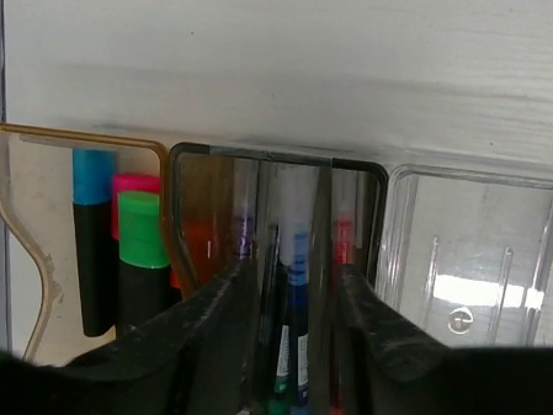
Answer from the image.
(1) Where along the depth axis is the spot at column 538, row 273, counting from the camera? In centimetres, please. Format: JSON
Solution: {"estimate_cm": 21.1}
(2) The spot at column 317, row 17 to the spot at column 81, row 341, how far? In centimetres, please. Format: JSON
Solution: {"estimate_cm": 20.7}
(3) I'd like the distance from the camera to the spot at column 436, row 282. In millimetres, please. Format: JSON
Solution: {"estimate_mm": 226}
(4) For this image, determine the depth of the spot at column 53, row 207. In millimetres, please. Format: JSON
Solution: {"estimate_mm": 239}
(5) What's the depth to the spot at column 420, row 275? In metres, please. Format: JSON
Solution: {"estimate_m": 0.228}
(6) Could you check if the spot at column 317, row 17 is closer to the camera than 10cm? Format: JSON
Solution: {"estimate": false}
